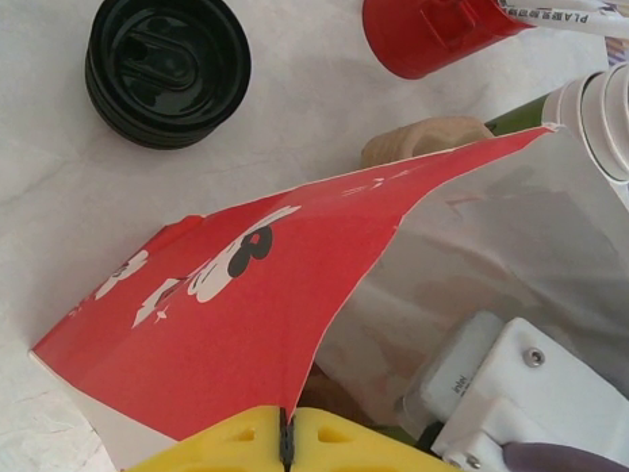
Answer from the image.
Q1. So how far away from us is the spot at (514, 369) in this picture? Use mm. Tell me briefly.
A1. Looks like 153mm.

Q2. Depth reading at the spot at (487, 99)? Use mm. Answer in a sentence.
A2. The depth is 533mm.

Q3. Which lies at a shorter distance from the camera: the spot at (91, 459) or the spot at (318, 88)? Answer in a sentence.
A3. The spot at (91, 459) is nearer.

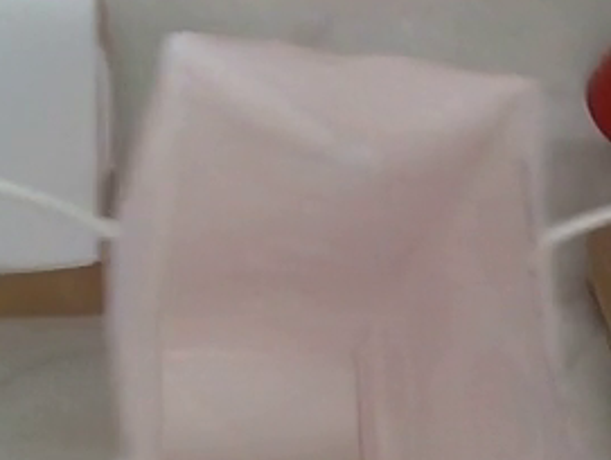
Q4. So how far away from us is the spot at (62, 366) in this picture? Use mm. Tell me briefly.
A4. Looks like 479mm.

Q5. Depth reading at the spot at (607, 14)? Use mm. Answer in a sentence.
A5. The depth is 680mm.

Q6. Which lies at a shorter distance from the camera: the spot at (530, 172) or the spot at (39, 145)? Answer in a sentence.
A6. The spot at (530, 172) is nearer.

